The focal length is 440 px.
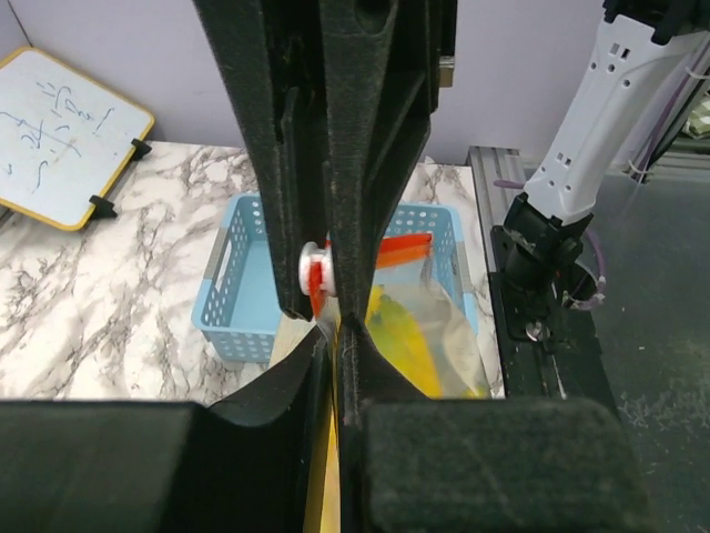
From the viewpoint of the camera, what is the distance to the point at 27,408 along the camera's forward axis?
0.033 m

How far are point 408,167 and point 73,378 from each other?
0.501 metres

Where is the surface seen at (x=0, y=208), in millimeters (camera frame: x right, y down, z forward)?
(-537, -96, 644)

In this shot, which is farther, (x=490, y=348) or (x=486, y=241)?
(x=486, y=241)

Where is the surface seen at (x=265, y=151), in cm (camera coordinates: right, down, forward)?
(-2.4, -3.1, 11.0)

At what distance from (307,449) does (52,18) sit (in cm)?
87.9

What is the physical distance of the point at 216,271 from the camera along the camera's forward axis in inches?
19.37

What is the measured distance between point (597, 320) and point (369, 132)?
563mm

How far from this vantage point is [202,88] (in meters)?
0.743

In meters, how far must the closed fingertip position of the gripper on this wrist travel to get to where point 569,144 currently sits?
0.380

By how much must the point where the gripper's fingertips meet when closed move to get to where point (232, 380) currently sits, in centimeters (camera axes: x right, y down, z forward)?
(-13.6, 10.3, 34.1)

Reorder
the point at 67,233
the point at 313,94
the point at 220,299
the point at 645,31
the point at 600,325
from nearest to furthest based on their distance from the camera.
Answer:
1. the point at 313,94
2. the point at 645,31
3. the point at 220,299
4. the point at 600,325
5. the point at 67,233

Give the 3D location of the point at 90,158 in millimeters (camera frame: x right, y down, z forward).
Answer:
(-411, -174, 658)

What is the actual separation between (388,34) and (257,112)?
36 mm

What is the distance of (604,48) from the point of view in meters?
0.365

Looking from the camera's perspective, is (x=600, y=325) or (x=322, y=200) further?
(x=600, y=325)

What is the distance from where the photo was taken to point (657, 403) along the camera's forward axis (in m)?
0.494

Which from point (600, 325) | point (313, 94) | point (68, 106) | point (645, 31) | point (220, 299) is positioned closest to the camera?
point (313, 94)

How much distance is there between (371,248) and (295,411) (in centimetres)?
6.8

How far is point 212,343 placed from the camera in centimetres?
46.9

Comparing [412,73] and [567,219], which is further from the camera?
[567,219]

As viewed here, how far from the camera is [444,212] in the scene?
57.1 cm

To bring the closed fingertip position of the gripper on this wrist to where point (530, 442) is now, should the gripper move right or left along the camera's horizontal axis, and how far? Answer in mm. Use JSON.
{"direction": "right", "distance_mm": 20}

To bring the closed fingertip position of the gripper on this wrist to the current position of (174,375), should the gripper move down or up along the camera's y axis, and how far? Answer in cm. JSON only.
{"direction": "down", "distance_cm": 9.9}

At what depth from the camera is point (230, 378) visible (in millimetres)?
493

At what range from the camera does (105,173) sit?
2.165ft

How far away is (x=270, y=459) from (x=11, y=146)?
29.52 inches
